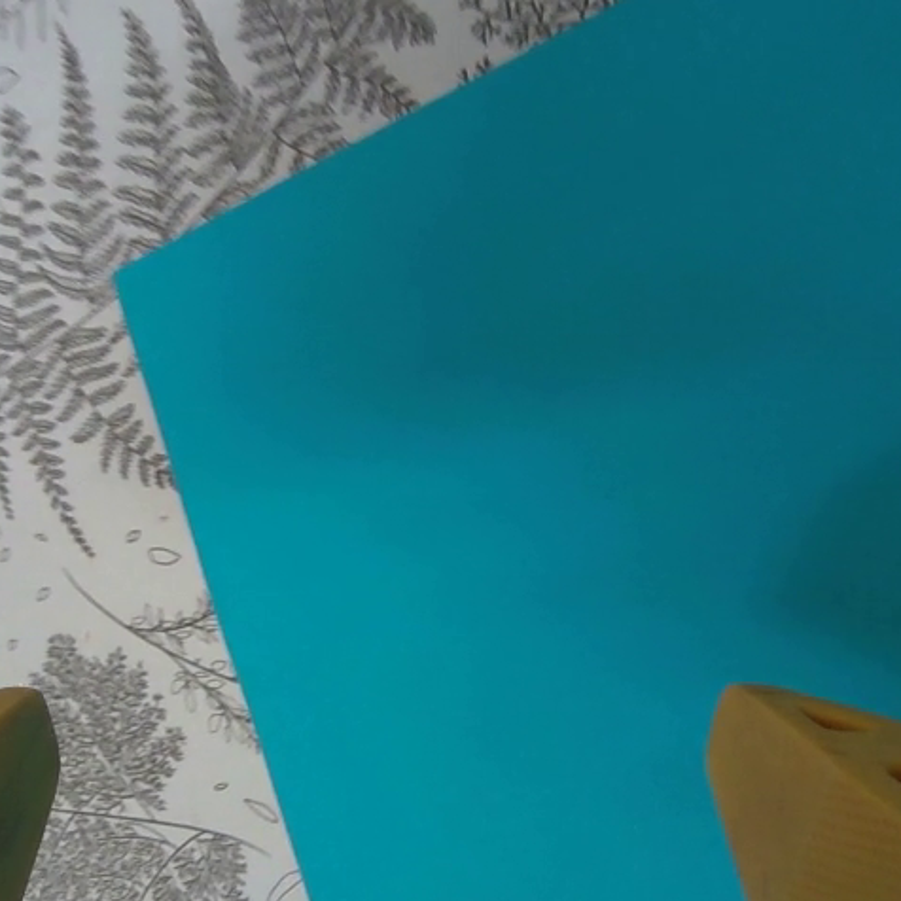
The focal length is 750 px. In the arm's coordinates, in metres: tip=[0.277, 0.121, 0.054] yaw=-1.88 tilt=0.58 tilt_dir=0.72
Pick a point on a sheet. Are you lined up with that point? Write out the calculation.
Sheet: pixel (566, 474)
Spot straight below the gripper: (494, 618)
Gap right in the picture ≈ 0.010 m
Gap up in the picture ≈ 0.026 m
Picture right, in the arm's axes = (cos(yaw), sin(yaw)) = (cos(-1.88), sin(-1.88)) = (-0.304, -0.953)
Picture up, in the arm's axes = (-sin(yaw), cos(yaw)) = (0.953, -0.304)
Move = gap right × picture right + gap up × picture up = 0.010 × (-0.304, -0.953) + 0.026 × (0.953, -0.304) = (0.022, -0.017) m
New position = tip + move = (0.277, 0.121) + (0.022, -0.017) = (0.299, 0.104) m
Length of the move = √(0.022² + (-0.017)²) = 0.028 m
Lined up (within 0.02 m)? 0.028 ≥ 0.02, so no
